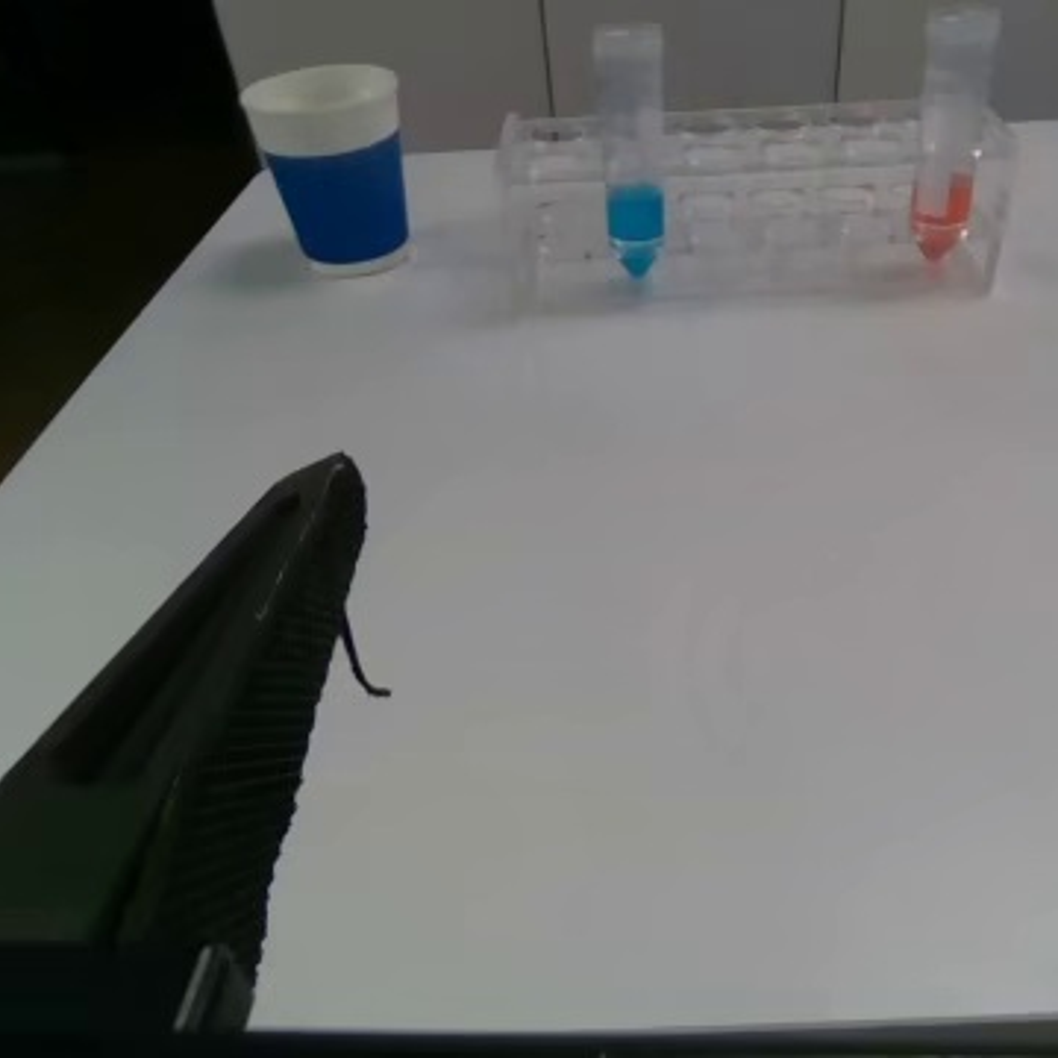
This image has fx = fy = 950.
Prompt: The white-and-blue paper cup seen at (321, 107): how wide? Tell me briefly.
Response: Close to 63 millimeters.

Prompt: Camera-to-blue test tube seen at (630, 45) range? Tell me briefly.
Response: I'd say 414 millimeters.

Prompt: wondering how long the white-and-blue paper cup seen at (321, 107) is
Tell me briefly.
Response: My estimate is 105 millimeters.

